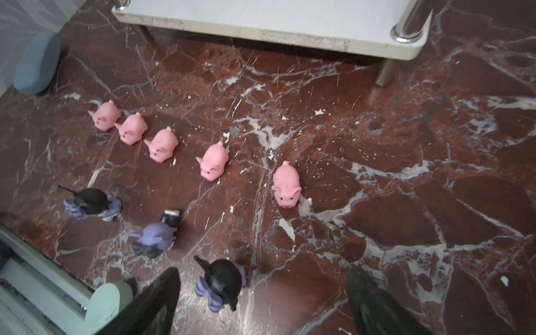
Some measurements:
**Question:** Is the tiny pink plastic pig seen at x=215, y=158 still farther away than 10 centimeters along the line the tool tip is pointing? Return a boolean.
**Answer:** True

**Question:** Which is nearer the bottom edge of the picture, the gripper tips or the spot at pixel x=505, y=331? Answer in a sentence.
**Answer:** The spot at pixel x=505, y=331 is closer to the bottom edge than the gripper tips.

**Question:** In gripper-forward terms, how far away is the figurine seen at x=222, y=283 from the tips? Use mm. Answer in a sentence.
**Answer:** Moving straight along its axis, the tool tip reaches the level of the figurine seen at x=222, y=283 after 47 millimeters.

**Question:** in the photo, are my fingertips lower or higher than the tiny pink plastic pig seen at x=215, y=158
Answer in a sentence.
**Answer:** In the photo, the fingertips appear lower than the tiny pink plastic pig seen at x=215, y=158.

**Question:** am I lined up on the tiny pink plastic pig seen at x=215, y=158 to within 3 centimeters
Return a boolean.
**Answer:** False

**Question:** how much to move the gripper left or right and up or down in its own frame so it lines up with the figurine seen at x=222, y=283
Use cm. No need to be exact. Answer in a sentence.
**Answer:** Aligning the claw with the figurine seen at x=222, y=283 in gripper coordinates takes 3 centimeters left and 7 centimeters down.

